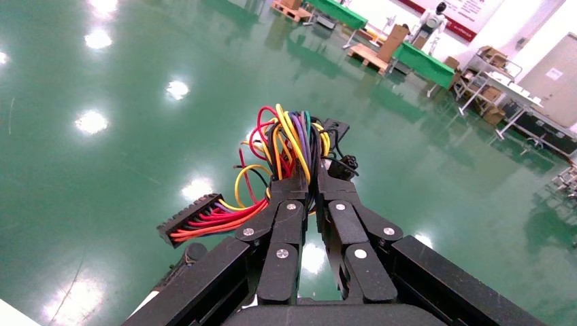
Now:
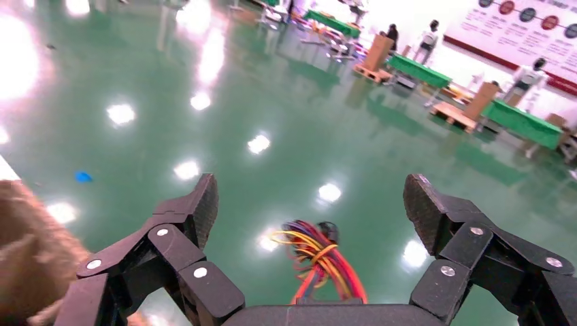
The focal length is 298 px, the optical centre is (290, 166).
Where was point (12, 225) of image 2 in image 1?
out of view
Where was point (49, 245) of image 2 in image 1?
out of view
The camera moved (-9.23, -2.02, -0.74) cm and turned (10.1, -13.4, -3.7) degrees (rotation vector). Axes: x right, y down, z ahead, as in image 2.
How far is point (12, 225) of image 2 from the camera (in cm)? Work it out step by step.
Same point in image 1: out of view, so can't triangulate
Depth by eye: about 30.4 cm
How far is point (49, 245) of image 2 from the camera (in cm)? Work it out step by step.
Same point in image 1: out of view, so can't triangulate
Depth by eye: about 29.2 cm
